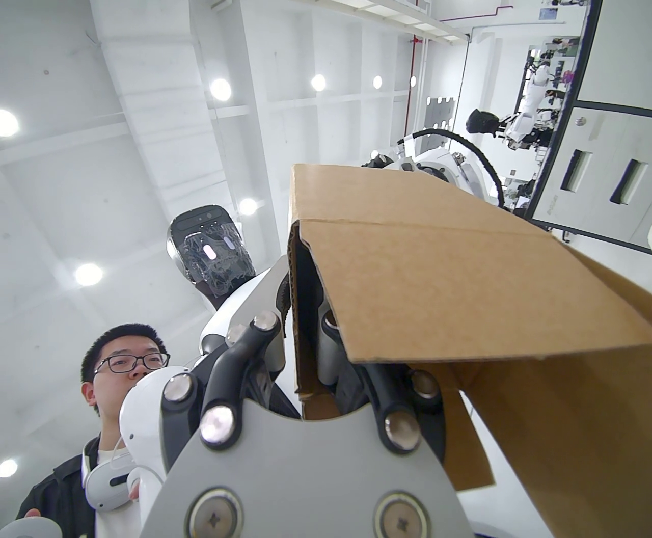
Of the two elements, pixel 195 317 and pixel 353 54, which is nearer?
pixel 195 317

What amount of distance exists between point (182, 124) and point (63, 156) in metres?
1.213

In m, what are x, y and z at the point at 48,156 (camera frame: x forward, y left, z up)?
(2.178, 2.565, 1.019)

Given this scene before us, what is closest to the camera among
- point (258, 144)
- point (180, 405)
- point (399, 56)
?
point (180, 405)

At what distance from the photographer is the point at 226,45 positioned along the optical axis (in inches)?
129.75

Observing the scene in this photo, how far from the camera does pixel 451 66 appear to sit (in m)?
5.418

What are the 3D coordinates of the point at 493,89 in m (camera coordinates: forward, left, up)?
(4.976, -3.903, 3.787)

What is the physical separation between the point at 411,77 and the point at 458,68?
1.053m

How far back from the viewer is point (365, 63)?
4853 millimetres

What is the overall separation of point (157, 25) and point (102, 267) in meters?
2.693

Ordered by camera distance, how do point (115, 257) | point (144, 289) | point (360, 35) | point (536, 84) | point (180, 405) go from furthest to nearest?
point (360, 35), point (144, 289), point (115, 257), point (536, 84), point (180, 405)

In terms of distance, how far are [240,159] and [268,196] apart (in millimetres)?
698

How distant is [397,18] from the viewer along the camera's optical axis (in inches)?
177.70

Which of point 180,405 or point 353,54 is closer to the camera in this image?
point 180,405

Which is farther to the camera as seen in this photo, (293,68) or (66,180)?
(293,68)

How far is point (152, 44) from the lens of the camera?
2362mm

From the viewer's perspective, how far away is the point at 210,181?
3.243 meters

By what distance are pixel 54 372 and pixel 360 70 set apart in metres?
6.868

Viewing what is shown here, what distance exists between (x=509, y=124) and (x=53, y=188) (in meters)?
4.173

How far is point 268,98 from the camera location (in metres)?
3.749

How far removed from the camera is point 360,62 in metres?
4.701

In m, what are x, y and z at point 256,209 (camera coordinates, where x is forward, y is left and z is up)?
(4.269, 1.046, 0.916)

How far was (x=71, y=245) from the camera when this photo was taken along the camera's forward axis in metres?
2.495
